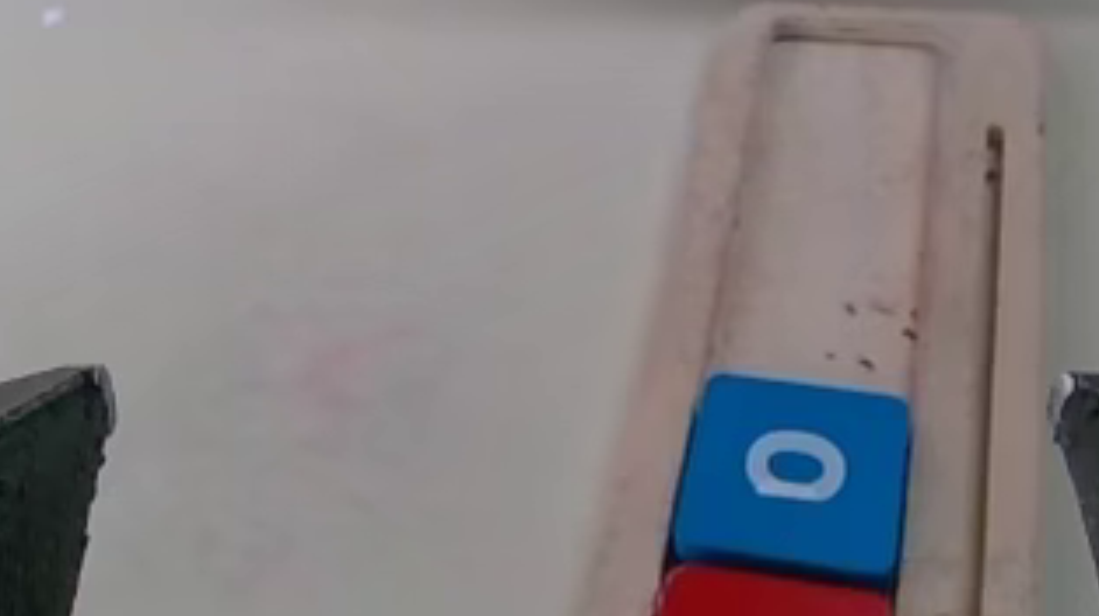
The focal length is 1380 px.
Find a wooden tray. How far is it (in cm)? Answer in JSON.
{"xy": [859, 211], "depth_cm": 23.0}
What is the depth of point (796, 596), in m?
0.18
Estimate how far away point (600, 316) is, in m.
0.22
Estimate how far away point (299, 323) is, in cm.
22.8
